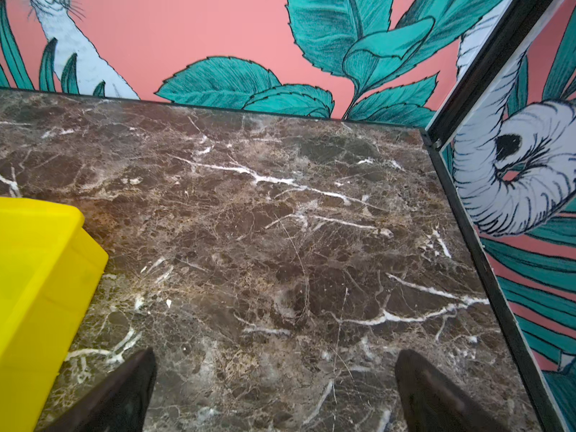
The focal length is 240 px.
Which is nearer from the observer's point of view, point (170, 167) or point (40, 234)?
point (40, 234)

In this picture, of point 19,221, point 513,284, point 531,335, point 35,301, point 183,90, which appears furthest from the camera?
point 183,90

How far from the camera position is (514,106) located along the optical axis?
1.240 ft

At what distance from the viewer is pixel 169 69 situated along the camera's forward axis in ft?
1.347

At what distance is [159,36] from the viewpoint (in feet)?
1.228

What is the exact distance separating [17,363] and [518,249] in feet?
1.761

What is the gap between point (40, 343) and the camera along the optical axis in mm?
168

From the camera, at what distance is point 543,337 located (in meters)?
0.312

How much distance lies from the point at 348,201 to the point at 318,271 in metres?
0.114

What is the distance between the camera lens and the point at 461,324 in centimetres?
27.7

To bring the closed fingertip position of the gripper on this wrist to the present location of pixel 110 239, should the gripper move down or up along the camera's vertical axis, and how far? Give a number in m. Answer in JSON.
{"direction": "up", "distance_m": 0.026}

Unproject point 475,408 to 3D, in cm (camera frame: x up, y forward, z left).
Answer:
(-4.7, 6.6, -4.9)

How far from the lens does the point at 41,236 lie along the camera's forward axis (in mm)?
218

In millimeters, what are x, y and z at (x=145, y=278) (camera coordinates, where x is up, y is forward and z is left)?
(-64, 254, 157)

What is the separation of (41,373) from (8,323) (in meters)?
0.054

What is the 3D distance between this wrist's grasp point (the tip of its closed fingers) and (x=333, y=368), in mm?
171

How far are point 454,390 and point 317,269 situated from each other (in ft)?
0.713

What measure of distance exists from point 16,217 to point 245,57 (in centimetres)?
36.2

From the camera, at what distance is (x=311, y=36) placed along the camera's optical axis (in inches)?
15.16

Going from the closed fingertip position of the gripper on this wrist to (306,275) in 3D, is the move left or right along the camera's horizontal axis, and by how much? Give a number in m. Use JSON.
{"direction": "right", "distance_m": 0.026}

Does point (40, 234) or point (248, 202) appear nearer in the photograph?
point (40, 234)

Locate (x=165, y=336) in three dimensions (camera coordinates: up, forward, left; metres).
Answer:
(-0.110, 0.228, 0.121)

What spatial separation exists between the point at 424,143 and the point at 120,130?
53.3 cm

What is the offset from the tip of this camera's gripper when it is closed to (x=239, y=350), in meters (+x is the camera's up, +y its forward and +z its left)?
(-0.070, 0.136, 0.042)

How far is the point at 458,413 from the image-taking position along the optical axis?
65 millimetres

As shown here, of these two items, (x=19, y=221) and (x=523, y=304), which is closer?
(x=19, y=221)

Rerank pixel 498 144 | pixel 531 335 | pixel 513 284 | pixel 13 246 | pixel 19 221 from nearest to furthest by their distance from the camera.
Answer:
pixel 19 221, pixel 13 246, pixel 531 335, pixel 513 284, pixel 498 144
